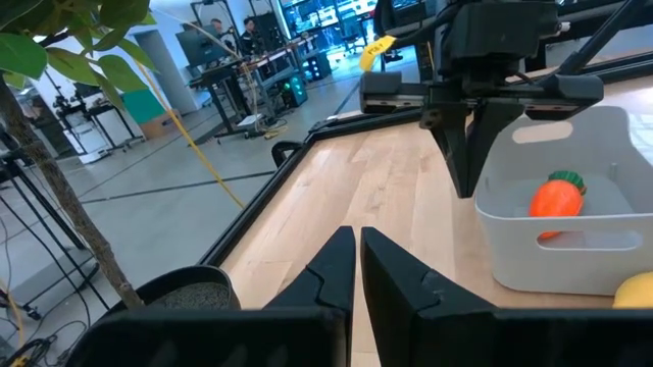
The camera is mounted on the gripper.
Q1. What planar nudge makes the fingers point straight at the yellow lemon at column 634, row 297? A rough figure will do. Reply in plain English.
A1. 179 mm to the right and 78 mm down in the gripper frame.

Q2. Robot, how far are your fingertips from the carrot at column 556, row 202? A rough figure will do. Reply in plain English.
A2. Close to 279 mm.

Q3. how far till the fingertips are even with the yellow lemon at column 634, row 297
A rough figure will do. Reply in plain English.
A3. 72 mm along the approach axis.

